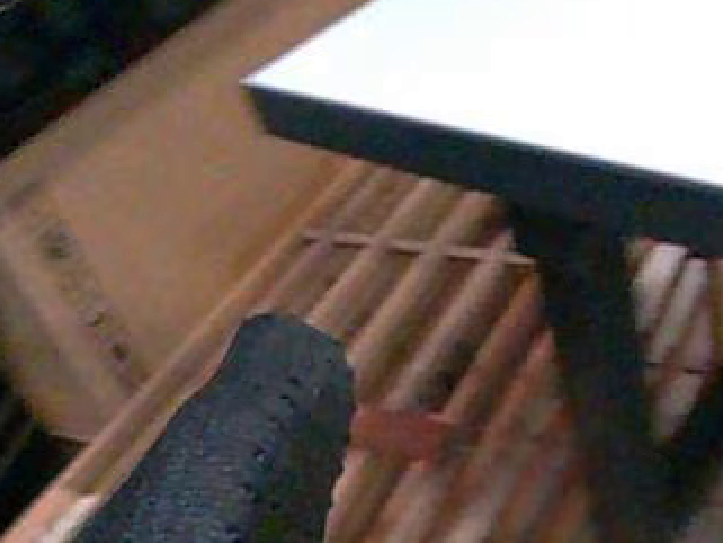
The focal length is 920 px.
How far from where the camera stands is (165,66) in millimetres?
625

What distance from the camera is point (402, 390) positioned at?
525 mm

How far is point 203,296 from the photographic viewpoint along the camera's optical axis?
2.191ft

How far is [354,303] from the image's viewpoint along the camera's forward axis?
1.994 feet

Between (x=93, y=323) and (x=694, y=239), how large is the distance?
0.44m

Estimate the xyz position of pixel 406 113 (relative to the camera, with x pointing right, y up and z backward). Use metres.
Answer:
(0.014, 0.047, -0.272)

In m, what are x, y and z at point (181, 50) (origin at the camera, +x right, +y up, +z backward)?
(-0.119, 0.148, -0.638)

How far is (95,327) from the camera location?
58.6cm

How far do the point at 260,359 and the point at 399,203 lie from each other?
0.60m

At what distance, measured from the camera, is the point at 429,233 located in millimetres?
647

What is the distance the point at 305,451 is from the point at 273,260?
559mm

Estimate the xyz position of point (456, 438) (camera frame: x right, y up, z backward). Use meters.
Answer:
(0.052, -0.091, -0.494)

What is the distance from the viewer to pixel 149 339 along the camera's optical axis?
2.039ft

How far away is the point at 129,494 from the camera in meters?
0.07

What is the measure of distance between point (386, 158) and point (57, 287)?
0.34 meters

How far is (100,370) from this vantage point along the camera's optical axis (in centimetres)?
59.1

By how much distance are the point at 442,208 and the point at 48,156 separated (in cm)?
26.4

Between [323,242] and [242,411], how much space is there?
1.854 feet
